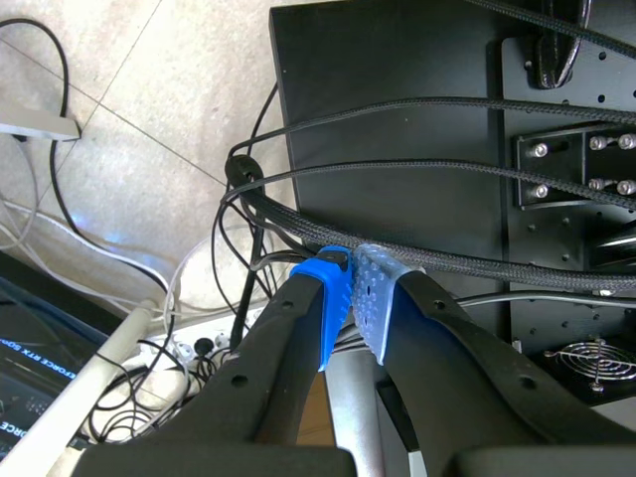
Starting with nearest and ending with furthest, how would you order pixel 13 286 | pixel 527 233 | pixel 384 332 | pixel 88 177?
pixel 384 332 < pixel 527 233 < pixel 13 286 < pixel 88 177

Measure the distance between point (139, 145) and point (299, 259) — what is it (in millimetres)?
591

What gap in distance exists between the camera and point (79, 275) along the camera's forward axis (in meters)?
0.785

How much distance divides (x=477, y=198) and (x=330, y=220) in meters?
0.117

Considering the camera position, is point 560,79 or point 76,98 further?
point 76,98

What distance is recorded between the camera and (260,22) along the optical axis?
725 millimetres

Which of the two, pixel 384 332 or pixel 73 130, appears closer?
pixel 384 332

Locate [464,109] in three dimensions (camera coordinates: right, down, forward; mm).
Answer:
(105, -100, 285)

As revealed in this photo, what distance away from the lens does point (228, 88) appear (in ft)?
2.430

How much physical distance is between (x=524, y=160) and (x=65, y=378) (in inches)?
32.49

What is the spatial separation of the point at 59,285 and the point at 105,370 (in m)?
0.230

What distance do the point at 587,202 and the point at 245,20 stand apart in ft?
2.197

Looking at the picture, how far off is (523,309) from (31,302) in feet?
2.562

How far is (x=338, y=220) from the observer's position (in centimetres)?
28.9

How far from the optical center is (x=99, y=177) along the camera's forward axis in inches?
29.20

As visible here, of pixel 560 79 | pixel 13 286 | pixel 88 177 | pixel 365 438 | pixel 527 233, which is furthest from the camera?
pixel 88 177

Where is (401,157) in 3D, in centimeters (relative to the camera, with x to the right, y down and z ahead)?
(5.9, -6.6, 28.8)

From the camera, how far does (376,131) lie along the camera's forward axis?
0.281 m

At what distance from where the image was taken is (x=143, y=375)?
0.796 metres

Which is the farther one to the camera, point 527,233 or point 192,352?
point 192,352

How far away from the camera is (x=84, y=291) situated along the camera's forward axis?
2.576ft

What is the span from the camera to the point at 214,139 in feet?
2.483

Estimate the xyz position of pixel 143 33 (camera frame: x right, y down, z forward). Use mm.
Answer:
(-323, -388, 702)
